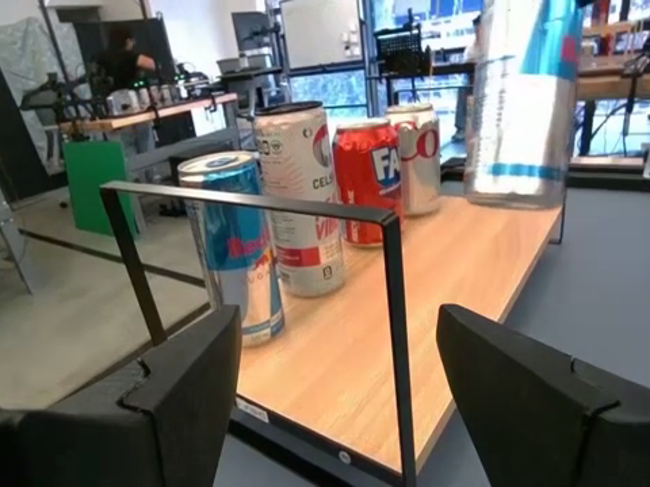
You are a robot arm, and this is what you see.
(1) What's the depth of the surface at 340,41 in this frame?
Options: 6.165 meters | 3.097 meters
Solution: 3.097 meters
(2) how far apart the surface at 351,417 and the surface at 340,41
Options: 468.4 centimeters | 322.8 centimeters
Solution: 322.8 centimeters
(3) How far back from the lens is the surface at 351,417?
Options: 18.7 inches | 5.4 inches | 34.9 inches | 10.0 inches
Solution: 10.0 inches
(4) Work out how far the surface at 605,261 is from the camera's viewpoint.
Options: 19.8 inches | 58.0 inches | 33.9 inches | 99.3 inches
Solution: 19.8 inches
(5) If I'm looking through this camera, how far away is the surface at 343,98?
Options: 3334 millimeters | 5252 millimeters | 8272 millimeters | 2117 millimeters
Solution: 3334 millimeters
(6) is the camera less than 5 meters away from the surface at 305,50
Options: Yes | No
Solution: Yes
